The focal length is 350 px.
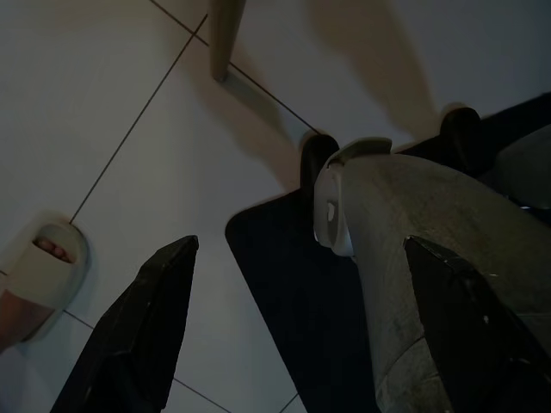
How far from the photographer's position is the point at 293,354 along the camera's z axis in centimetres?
68.3

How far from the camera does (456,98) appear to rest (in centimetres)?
60.1

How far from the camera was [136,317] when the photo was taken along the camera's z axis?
2.88 inches

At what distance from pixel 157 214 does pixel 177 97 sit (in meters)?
0.205

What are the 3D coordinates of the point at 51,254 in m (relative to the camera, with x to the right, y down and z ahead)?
(-0.375, 0.075, 0.563)

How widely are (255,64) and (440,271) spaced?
0.555 meters

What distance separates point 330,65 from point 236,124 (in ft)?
0.614

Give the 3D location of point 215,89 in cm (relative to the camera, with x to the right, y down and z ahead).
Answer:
(-10.6, -19.9, 57.9)

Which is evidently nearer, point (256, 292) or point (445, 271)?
point (445, 271)

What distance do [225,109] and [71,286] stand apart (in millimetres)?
406

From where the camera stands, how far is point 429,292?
9.9 cm

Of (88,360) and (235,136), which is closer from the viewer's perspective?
(88,360)

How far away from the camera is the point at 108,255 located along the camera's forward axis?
2.026ft

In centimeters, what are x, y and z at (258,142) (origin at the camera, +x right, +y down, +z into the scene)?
(-3.4, -11.5, 60.1)

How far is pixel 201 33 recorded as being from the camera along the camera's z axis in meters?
0.558

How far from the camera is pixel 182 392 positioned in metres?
0.680

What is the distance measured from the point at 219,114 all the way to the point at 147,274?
53.8 cm

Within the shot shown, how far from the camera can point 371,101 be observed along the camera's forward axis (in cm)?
59.8

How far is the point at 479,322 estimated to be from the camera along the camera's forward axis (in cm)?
7.4

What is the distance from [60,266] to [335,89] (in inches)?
21.58

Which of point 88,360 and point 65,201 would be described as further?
point 65,201
